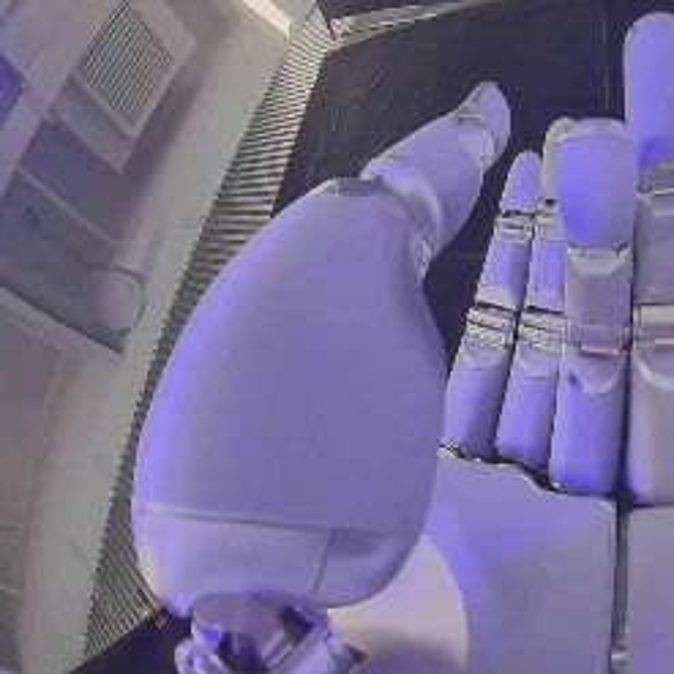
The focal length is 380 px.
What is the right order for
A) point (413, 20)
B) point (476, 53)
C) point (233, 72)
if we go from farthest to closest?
1. point (233, 72)
2. point (413, 20)
3. point (476, 53)

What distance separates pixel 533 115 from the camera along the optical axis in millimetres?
741

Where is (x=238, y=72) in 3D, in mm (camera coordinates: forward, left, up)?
(1958, 638, 1211)

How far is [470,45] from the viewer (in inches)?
36.61

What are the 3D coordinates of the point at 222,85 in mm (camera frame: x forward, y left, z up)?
(1942, 721, 1125)

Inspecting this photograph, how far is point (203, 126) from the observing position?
6.071 feet

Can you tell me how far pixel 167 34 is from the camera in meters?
1.712

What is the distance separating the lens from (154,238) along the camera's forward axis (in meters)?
1.684

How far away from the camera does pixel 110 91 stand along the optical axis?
1.550 m

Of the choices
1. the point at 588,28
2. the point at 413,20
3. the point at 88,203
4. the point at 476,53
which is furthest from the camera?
the point at 88,203

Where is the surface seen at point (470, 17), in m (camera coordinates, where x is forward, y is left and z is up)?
(0.964, -0.411, 0.834)

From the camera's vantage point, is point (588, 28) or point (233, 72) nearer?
point (588, 28)

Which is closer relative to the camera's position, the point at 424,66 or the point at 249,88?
the point at 424,66

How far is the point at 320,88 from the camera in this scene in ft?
4.465

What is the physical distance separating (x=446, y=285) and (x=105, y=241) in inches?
66.27

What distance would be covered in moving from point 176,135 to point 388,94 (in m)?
1.280

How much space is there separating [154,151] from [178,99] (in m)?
0.287

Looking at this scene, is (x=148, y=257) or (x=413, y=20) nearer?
(x=413, y=20)

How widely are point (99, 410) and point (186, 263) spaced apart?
648 millimetres

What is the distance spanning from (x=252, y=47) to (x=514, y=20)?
1.698 meters

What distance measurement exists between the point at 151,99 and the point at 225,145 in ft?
1.626

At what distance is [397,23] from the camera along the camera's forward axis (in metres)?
1.195

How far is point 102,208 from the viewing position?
64.76 inches
